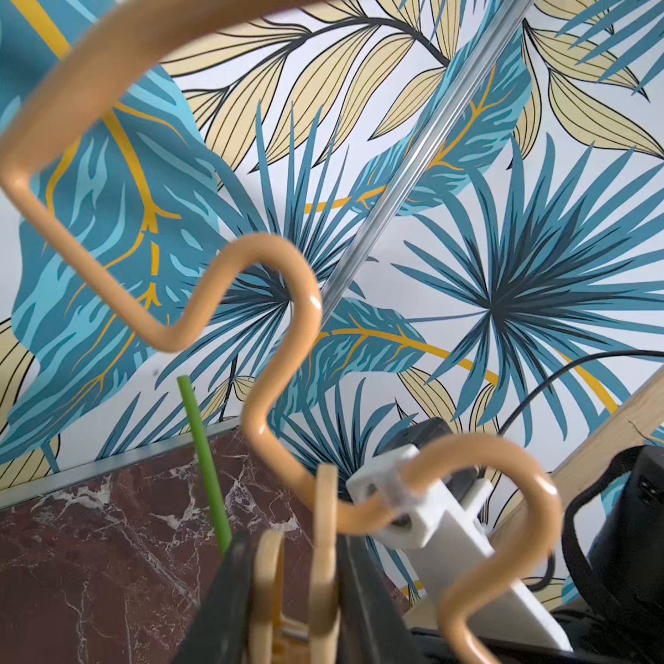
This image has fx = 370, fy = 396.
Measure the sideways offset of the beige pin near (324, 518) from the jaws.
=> 7mm to the right, more or less.
